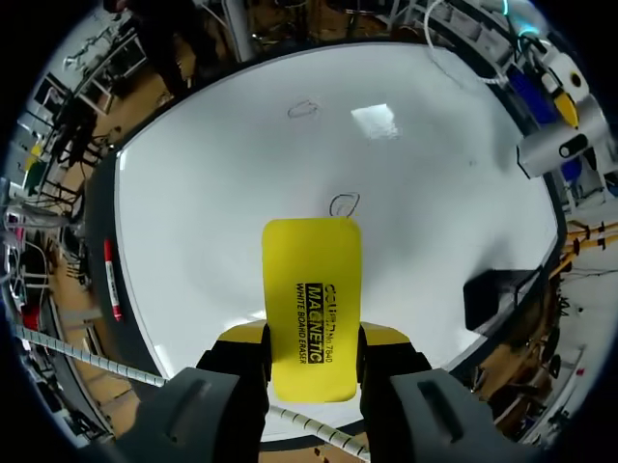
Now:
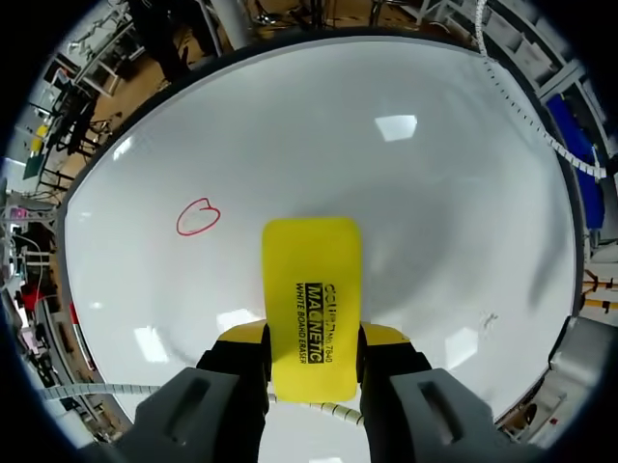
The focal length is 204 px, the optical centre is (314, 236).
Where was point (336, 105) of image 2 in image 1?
[362, 72]
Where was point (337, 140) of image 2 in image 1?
[367, 84]
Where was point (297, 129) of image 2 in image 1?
[348, 80]
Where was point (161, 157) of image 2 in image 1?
[265, 89]
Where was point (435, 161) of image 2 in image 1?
[411, 93]
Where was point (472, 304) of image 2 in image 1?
[453, 150]
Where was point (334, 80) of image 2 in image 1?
[358, 63]
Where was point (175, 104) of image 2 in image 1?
[263, 68]
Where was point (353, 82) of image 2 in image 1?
[367, 64]
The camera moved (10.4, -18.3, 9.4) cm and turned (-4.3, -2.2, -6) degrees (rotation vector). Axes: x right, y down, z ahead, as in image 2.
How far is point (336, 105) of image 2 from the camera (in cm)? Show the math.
Match in image 1: (362, 72)
Lens distortion: too large to triangulate
Estimated depth: about 13.8 cm
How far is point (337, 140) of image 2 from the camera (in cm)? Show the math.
Match in image 1: (367, 84)
Lens distortion: too large to triangulate
Estimated depth: about 13.6 cm
